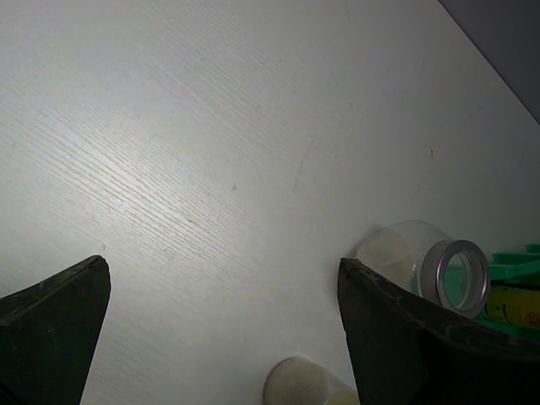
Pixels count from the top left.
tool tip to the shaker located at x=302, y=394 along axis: 23 millimeters
